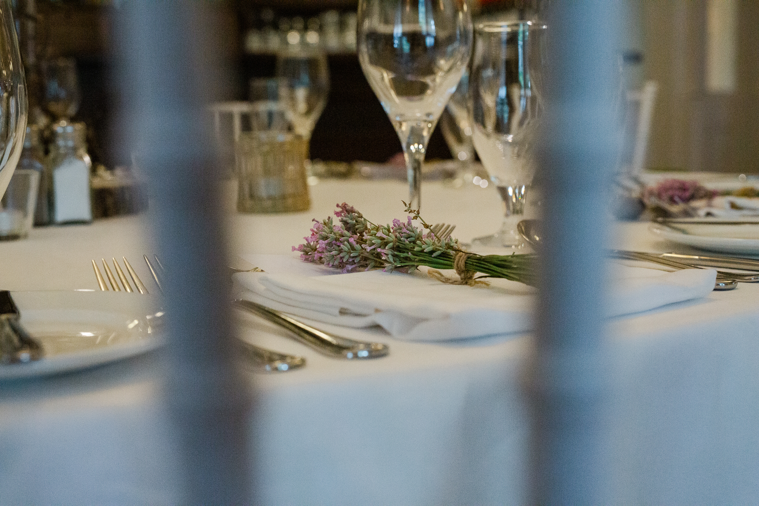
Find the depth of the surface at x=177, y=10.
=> Measured from the camera, the surface at x=177, y=10 is 13.3 inches away.
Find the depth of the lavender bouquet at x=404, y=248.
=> Measured from the camera, the lavender bouquet at x=404, y=248 is 27.7 inches away.
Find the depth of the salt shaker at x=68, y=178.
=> Measured from the camera, the salt shaker at x=68, y=178 is 42.3 inches away.
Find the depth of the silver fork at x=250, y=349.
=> Measured from the camera, the silver fork at x=250, y=349 is 21.3 inches away.
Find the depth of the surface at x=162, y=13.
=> Measured from the camera, the surface at x=162, y=13 is 13.3 inches away.
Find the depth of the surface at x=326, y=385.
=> Measured from the camera, the surface at x=326, y=385 is 21.1 inches away.
